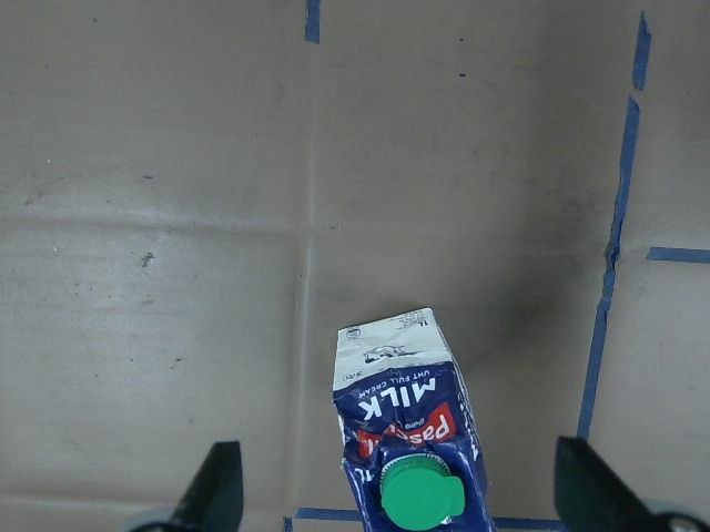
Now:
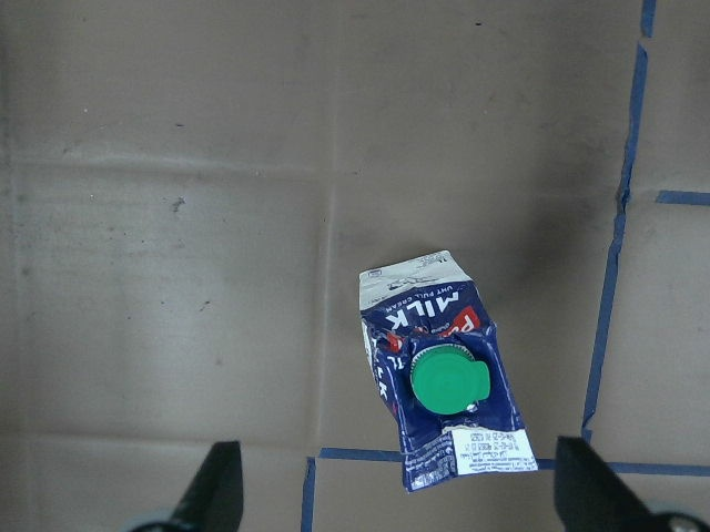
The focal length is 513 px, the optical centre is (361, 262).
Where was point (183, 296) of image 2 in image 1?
[153, 353]
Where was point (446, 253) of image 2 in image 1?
[428, 311]
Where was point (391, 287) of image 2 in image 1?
[367, 359]
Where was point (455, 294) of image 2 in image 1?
[432, 381]
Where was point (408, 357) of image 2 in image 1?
[378, 468]
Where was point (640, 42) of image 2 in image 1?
[632, 95]
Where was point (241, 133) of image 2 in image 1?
[213, 186]
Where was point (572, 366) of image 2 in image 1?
[559, 425]
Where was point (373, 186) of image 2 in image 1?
[352, 241]
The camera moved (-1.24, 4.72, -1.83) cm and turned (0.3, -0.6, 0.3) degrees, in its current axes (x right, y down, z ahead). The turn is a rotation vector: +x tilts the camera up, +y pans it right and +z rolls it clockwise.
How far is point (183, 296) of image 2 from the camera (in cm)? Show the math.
In image 1: (153, 353)
Lens distortion: small
Corrected for the turn = (153, 353) rotated by (-0.3, 0.6, -0.3) degrees = (160, 356)
Shift in y = 356 − 296 = 60 px
Pixels from centre = 356 − 262 = 94 px
Depth = (focal length × move down − pixels from centre × move ahead) ÷ shift = (513 × 4.72 − 94 × (-1.83)) ÷ 60 = (2421.36 − (-172.02)) ÷ 60 = 2593.38 ÷ 60 = 43.2 cm
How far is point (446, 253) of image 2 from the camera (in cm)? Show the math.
In image 1: (428, 311)
Lens distortion: small
Corrected for the turn = (428, 311) rotated by (-0.3, 0.6, -0.3) degrees = (434, 313)
Shift in y = 313 − 253 = 60 px
Pixels from centre = 313 − 262 = 51 px
Depth = (focal length × move down − pixels from centre × move ahead) ÷ shift = (513 × 4.72 − 51 × (-1.83)) ÷ 60 = (2421.36 − (-93.33)) ÷ 60 = 2514.69 ÷ 60 = 41.9 cm
